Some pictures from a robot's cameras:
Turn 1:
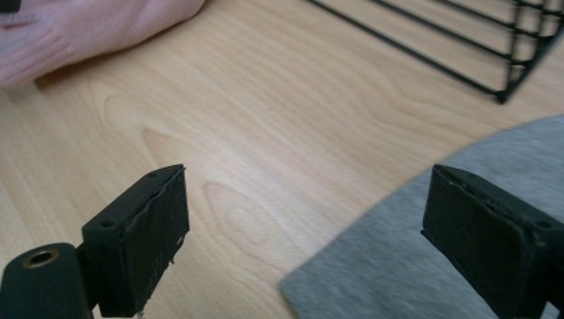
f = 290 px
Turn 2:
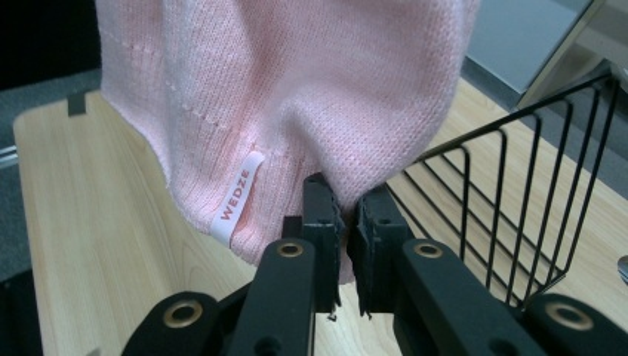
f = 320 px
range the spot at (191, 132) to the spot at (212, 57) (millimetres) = 35
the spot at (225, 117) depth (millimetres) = 121
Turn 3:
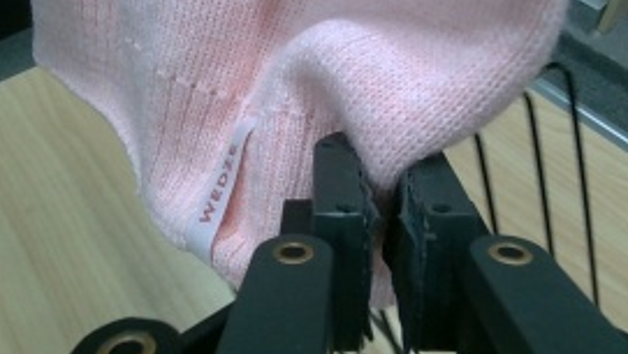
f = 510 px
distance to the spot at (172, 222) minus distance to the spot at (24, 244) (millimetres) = -230
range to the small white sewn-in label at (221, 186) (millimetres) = 141
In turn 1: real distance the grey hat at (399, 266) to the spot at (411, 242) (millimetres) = 13
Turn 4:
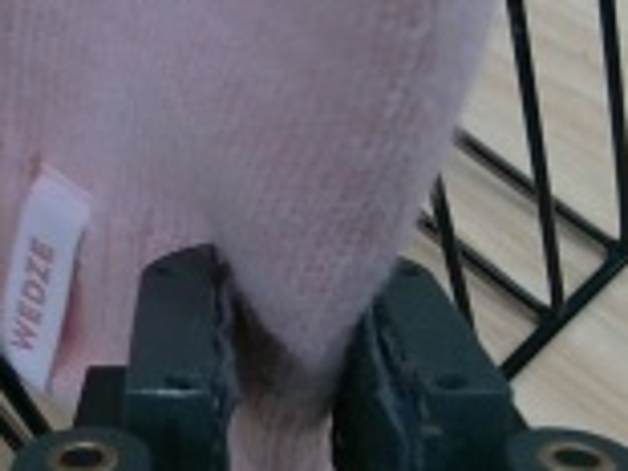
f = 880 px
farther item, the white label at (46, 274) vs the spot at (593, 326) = spot at (593, 326)
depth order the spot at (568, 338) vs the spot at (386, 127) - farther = spot at (568, 338)
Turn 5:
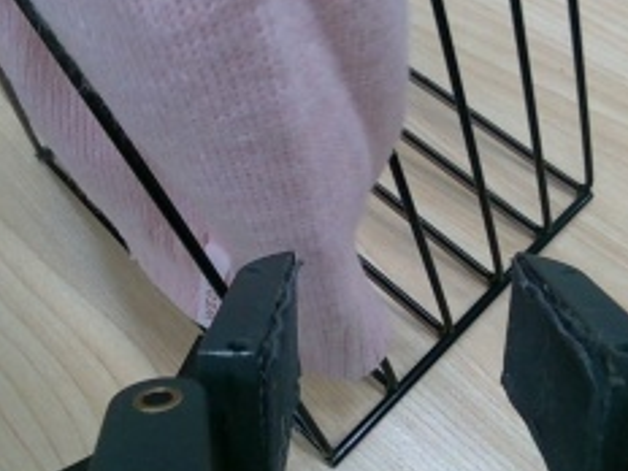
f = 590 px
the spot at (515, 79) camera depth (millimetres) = 289
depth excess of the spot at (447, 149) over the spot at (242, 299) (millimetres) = 181
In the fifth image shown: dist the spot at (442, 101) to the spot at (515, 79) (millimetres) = 41
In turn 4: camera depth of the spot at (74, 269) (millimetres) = 128
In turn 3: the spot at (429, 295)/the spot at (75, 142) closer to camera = spot at (429, 295)
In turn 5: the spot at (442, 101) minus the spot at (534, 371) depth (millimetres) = 193
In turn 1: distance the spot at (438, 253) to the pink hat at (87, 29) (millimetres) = 243
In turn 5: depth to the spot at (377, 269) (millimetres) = 235
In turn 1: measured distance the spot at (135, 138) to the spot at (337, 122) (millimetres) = 121
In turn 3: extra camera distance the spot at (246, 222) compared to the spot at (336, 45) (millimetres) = 49
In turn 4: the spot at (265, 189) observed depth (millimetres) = 89
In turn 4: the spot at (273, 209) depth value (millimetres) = 89
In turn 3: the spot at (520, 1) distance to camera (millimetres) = 77
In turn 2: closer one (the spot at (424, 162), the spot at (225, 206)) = spot at (225, 206)
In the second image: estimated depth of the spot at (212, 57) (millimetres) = 106
